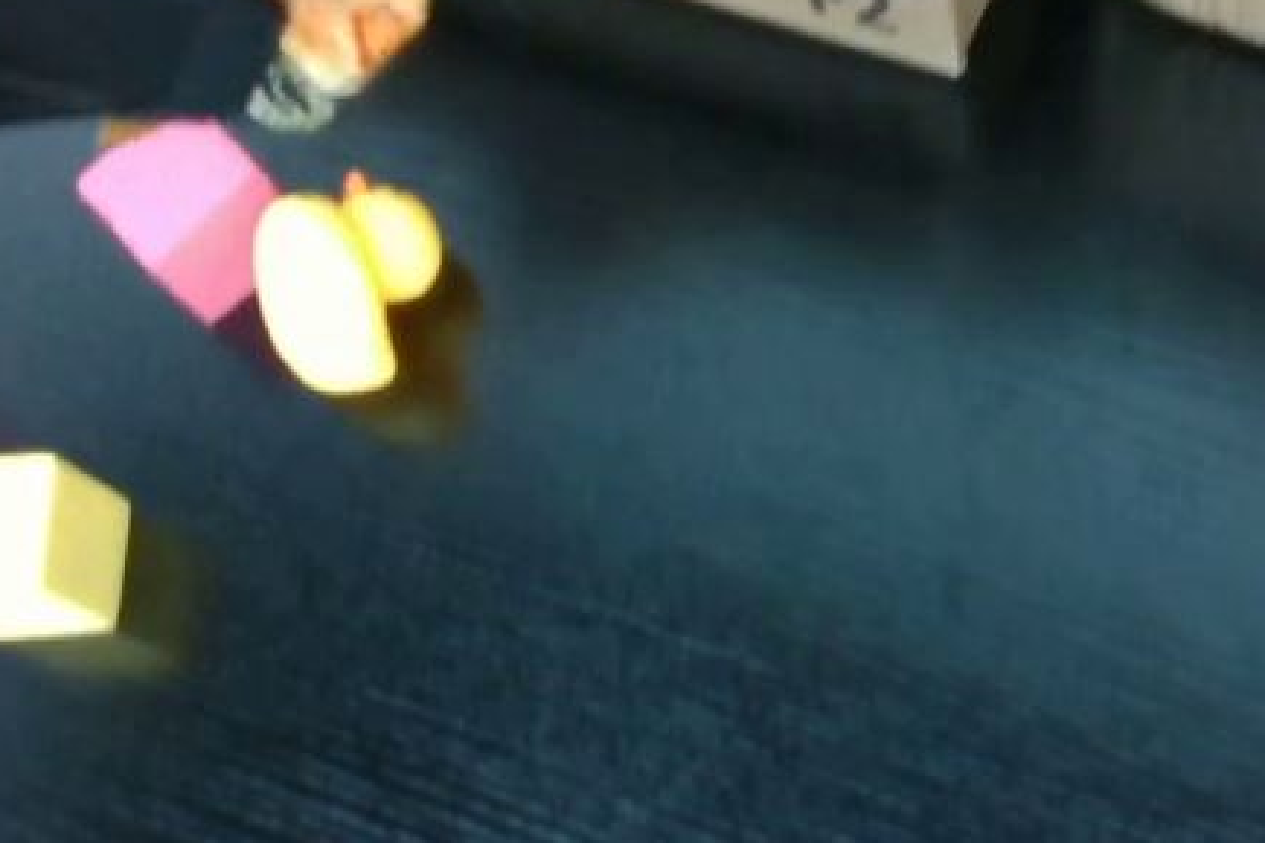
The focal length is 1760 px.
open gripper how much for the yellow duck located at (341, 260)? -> 3.7 centimeters.
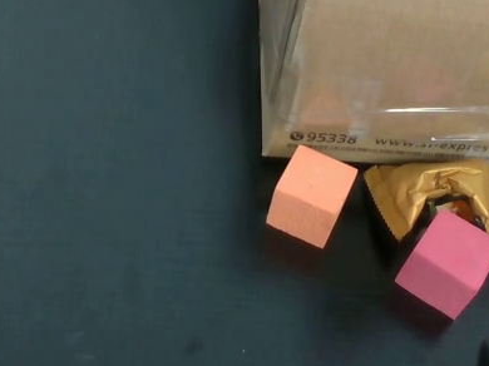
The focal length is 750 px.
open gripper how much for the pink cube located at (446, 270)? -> 4.0 centimeters.
